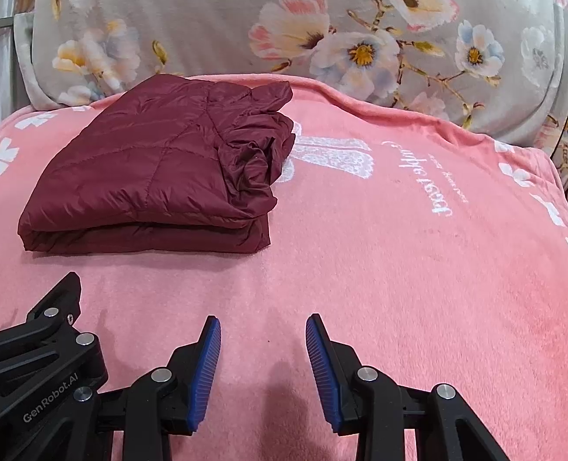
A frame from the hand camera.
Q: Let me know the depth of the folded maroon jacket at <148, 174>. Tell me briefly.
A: Maybe 0.175 meters.
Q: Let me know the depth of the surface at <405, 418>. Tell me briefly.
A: Maybe 0.062 meters.
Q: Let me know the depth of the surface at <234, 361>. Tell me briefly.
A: Maybe 0.132 meters.
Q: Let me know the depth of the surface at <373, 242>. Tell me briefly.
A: Maybe 0.232 meters.
